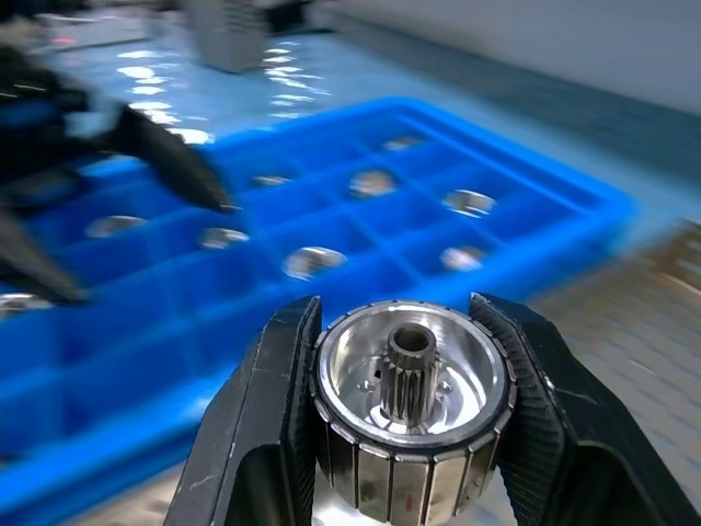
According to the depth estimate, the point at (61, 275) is 132 millimetres from the camera.
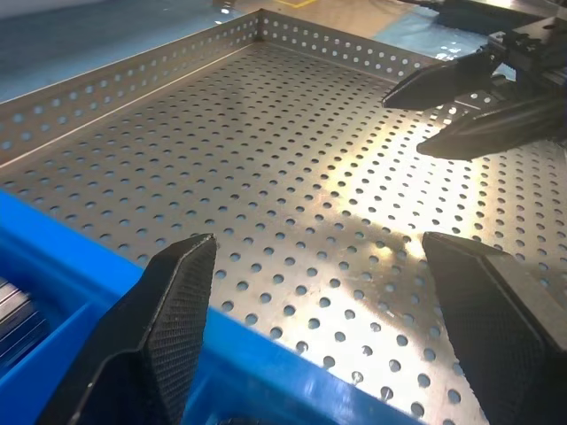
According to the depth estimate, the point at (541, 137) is 182 millimetres from the camera.
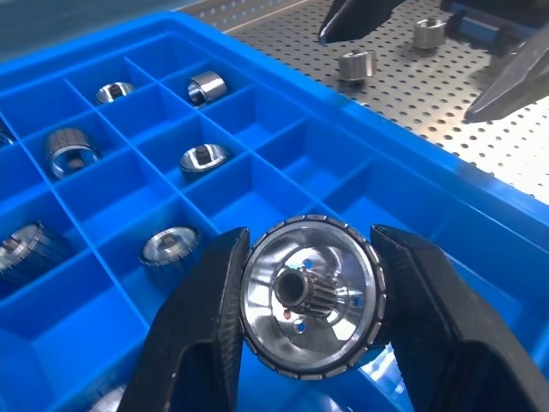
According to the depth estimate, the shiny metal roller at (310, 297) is 83 millimetres from the camera.
